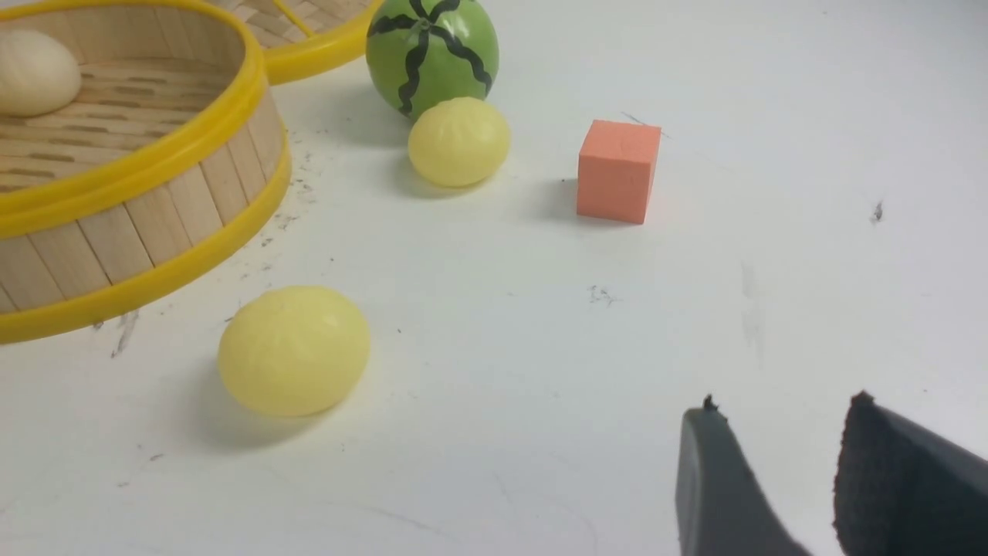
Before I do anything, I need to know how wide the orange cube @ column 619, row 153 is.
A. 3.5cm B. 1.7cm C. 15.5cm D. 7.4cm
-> A.
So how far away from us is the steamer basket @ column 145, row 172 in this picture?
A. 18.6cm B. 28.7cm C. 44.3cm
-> B.
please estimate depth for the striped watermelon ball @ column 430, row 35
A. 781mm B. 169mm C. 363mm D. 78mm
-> C.
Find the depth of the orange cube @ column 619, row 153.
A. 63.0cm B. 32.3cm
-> B.
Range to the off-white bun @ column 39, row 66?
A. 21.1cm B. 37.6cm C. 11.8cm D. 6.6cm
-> B.
